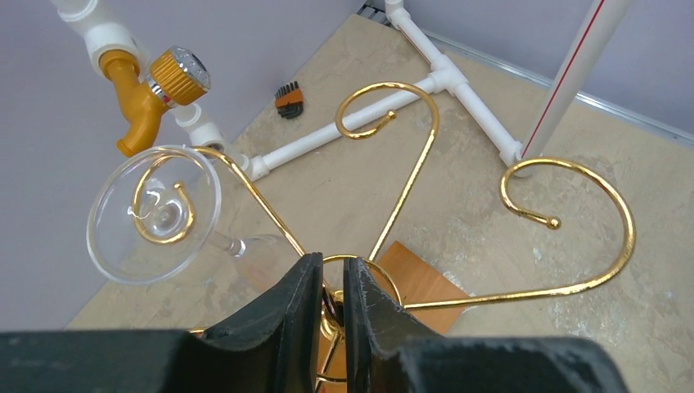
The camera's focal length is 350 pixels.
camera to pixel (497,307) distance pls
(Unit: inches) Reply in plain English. Its depth is about 17.5 inches.
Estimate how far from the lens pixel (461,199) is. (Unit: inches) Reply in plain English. Roughly 20.0 inches.
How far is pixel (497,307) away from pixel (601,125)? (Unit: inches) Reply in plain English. It's about 12.5 inches.
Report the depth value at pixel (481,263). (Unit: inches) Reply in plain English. Estimated at 18.4 inches.
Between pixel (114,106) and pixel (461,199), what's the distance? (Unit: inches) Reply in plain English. About 18.6 inches apart.
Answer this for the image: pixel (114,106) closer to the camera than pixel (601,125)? Yes
